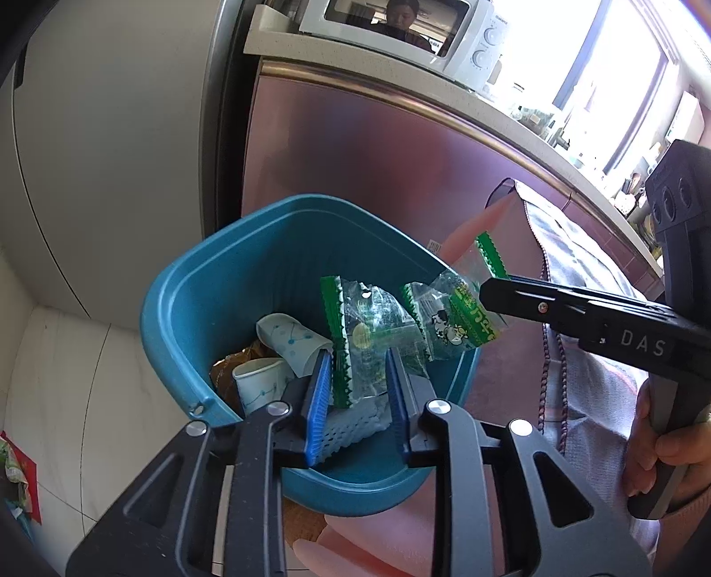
(1) Pick the farther one: point column 273, row 412 or point column 171, row 212. Tell me briefly.
Solution: My answer is point column 171, row 212.
(2) Quick check: how far is point column 400, row 413 from point column 378, row 202? A rough figure will do. Tell me briefly.
Solution: Close to 19 inches.
(3) What's the range from the camera to point column 193, row 142? A rough figure will do. Tell me briefly.
Solution: Depth: 11 inches.
(4) Point column 162, row 108 — depth? A rough figure will do. Tell me briefly.
Solution: Around 9 inches.
(5) What is the Euclidean distance between point column 273, row 412 and point column 162, row 108? A rough figure will do. Tell me briefly.
Solution: Roughly 16 inches.
(6) depth from camera for point column 232, row 426
A rough figure will do. Tell me briefly.
Solution: Roughly 3 inches from the viewpoint.
